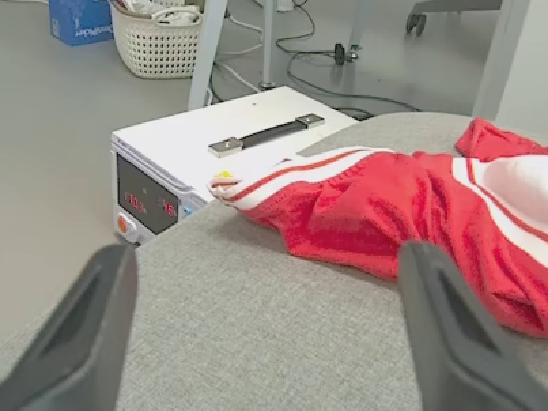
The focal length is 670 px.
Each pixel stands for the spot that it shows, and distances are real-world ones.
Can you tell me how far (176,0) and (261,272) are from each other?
138.7 centimetres

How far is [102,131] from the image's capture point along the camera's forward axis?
126.8 centimetres

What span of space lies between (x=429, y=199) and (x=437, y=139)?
0.635 ft

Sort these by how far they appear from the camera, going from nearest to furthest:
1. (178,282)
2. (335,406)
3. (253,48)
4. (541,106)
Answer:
(335,406), (178,282), (541,106), (253,48)

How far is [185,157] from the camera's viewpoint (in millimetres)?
837

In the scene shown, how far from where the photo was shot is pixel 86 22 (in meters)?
1.608

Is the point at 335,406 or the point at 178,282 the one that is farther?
the point at 178,282

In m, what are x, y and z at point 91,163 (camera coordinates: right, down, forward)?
(-0.324, -0.074, 1.164)

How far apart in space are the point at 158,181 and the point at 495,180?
1.808 feet

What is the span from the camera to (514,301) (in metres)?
0.285

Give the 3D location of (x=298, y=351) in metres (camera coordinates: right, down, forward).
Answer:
(0.011, 0.065, 0.296)

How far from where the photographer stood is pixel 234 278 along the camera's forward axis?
1.120 ft

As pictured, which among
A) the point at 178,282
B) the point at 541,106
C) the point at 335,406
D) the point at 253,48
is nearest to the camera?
the point at 335,406

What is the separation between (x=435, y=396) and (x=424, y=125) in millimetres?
471

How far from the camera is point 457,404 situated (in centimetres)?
7.9

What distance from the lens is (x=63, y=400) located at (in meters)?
0.075

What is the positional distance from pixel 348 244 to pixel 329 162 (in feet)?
0.182

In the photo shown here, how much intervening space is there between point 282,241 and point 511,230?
12.2cm

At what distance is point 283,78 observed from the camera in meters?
1.590

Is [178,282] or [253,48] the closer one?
[178,282]

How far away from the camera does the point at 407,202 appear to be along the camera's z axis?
0.325 meters

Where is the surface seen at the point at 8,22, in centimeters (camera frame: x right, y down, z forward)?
(-72.8, -50.4, 179.0)
